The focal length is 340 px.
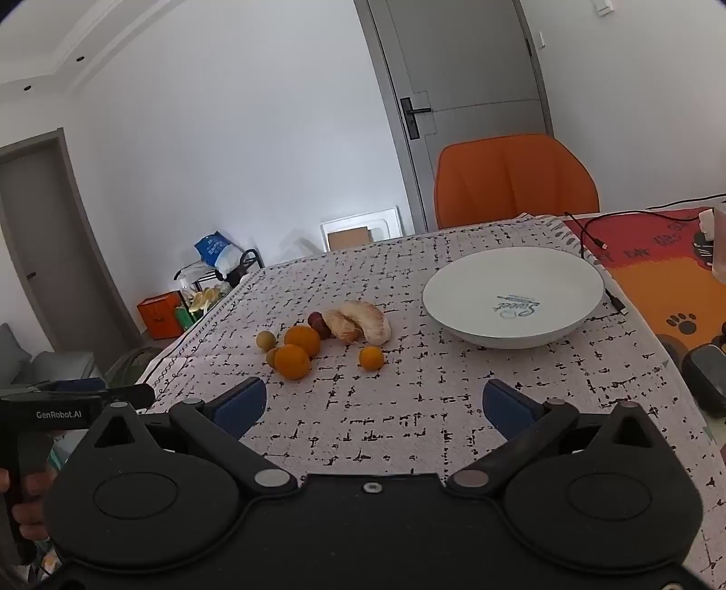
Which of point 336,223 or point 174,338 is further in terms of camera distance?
point 174,338

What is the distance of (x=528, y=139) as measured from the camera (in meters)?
0.838

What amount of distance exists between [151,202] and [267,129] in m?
1.089

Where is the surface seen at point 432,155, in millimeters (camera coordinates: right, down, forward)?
(323, -784, 1708)

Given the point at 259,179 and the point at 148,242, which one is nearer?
the point at 259,179

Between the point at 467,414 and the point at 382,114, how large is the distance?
5.773 ft

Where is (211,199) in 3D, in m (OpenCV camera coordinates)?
(-1.072, -0.667, 1.994)

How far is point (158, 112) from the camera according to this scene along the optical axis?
1.706m

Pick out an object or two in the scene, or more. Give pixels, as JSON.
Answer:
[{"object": "white bowl", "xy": [454, 318]}]

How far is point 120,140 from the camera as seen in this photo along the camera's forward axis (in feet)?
5.936

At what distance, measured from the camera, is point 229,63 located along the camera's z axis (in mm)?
1545

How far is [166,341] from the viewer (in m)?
2.396

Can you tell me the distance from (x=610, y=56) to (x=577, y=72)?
31.9 centimetres

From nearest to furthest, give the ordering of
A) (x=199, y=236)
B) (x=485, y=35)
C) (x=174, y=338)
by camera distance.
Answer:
(x=485, y=35)
(x=199, y=236)
(x=174, y=338)

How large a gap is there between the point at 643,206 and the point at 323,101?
1635 millimetres

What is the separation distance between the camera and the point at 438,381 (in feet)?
1.003

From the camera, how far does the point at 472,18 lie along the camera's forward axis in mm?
1286

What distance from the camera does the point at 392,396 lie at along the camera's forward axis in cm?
30.3
